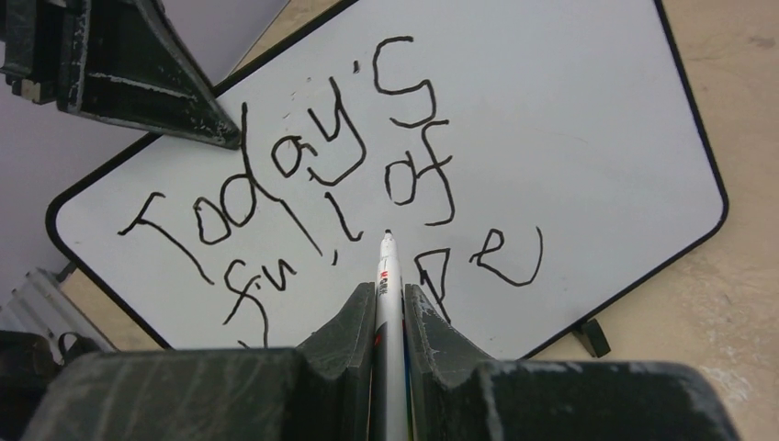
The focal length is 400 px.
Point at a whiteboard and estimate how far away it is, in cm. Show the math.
Location: (482, 126)
Edges: (85, 179), (718, 179)
Apparent size = 718 - 85 = 633 px
Actual size ≈ 44.0 cm
Depth = focal length · actual size / apparent size = 400 · 44.0 / 633 = 27.8 cm
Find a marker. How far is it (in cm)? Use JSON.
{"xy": [390, 316], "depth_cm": 11.7}
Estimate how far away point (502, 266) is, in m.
0.299
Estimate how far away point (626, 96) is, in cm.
27.3
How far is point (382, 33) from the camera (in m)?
0.244
